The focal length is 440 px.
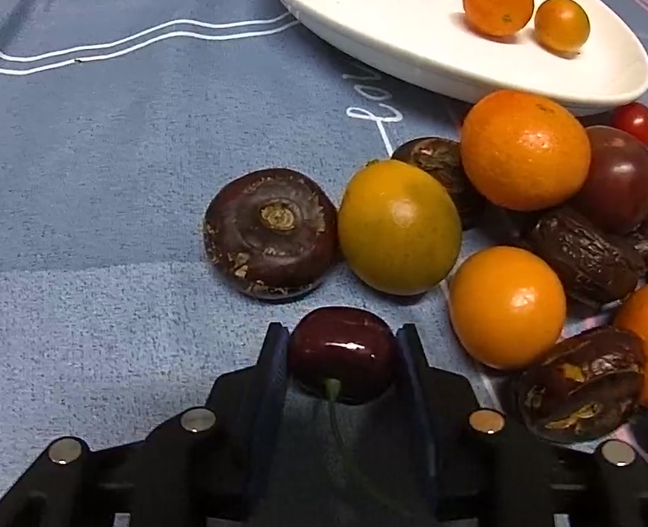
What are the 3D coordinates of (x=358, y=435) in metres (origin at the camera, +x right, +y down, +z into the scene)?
(0.009, 0.048, 0.117)

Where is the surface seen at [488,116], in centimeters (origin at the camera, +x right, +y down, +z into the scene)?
(4.9, -4.3, 12.0)

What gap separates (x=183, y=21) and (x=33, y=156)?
119 mm

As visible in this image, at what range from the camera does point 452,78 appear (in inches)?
6.26

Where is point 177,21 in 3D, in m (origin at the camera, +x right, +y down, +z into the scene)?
(-0.086, -0.136, 0.216)

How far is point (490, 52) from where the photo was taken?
0.221 m

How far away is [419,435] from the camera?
81 millimetres

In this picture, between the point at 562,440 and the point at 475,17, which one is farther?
the point at 475,17

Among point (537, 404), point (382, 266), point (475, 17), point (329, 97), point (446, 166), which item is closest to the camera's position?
point (537, 404)

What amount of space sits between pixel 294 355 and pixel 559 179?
0.298ft

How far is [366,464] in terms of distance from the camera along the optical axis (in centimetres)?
11.2

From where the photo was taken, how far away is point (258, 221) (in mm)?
130

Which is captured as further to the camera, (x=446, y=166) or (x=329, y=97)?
(x=329, y=97)

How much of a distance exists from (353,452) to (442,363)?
3.9cm

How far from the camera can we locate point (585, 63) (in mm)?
231

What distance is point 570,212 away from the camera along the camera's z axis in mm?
123

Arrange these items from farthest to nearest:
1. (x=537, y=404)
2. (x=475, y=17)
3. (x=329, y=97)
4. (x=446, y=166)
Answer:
(x=475, y=17) → (x=329, y=97) → (x=446, y=166) → (x=537, y=404)

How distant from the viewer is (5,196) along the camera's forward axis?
144mm

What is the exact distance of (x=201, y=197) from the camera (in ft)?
0.508

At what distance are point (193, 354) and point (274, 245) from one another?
40mm

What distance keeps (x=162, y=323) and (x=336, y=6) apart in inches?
7.91

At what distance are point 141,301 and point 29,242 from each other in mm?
54

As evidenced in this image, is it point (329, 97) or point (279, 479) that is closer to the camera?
point (279, 479)
